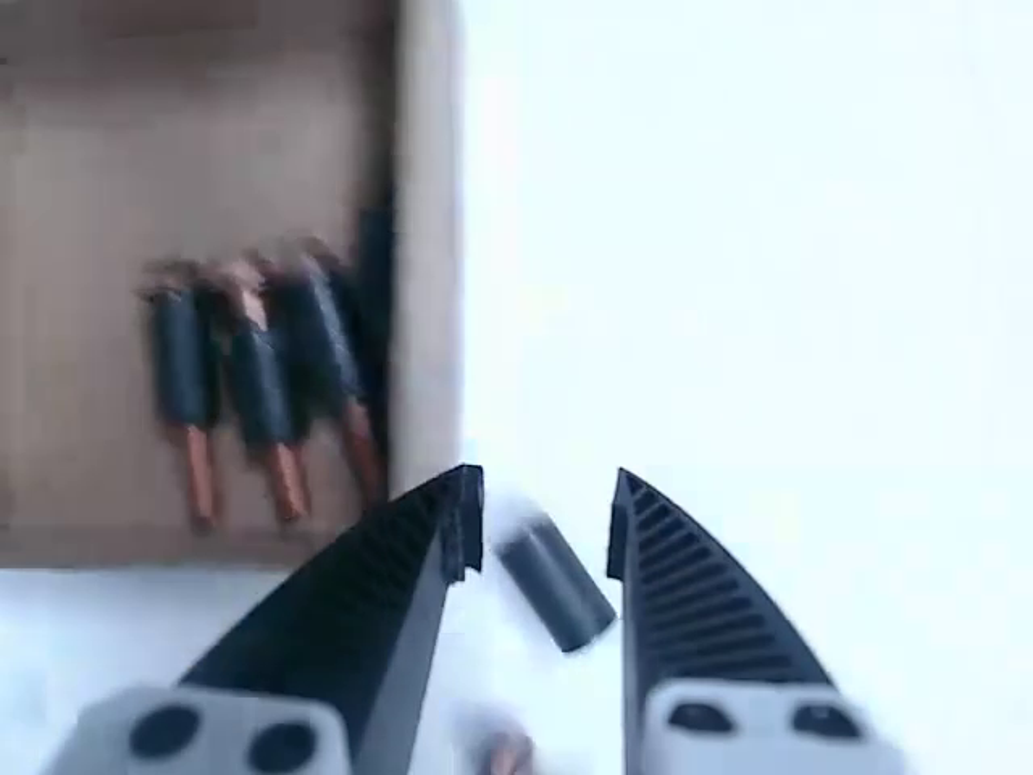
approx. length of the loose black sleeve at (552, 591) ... 34mm
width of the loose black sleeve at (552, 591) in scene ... 17mm
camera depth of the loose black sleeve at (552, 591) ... 188mm
